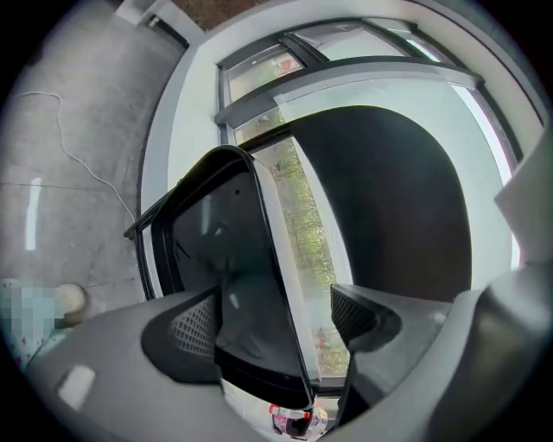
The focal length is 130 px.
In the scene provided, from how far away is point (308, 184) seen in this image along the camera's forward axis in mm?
543

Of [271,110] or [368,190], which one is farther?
[271,110]

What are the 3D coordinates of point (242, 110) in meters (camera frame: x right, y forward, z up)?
(-0.191, 0.575, 0.604)

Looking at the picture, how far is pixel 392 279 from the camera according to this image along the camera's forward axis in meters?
0.120

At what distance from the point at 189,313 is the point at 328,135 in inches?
8.46

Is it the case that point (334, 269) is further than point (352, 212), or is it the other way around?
point (334, 269)

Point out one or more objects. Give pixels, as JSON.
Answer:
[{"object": "seat panel", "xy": [225, 259]}]

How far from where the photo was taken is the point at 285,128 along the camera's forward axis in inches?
5.98

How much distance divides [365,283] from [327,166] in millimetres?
154

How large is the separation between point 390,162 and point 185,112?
2.437 feet

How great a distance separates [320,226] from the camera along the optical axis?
529 mm

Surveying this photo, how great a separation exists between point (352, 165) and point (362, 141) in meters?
0.035

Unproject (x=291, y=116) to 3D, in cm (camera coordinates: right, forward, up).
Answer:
(7.2, 55.6, 53.6)

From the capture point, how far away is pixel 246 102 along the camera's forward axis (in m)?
0.533

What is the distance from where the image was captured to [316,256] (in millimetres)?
549

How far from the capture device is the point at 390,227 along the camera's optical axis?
121 millimetres

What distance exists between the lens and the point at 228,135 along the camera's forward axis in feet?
2.035

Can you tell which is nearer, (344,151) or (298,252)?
(344,151)
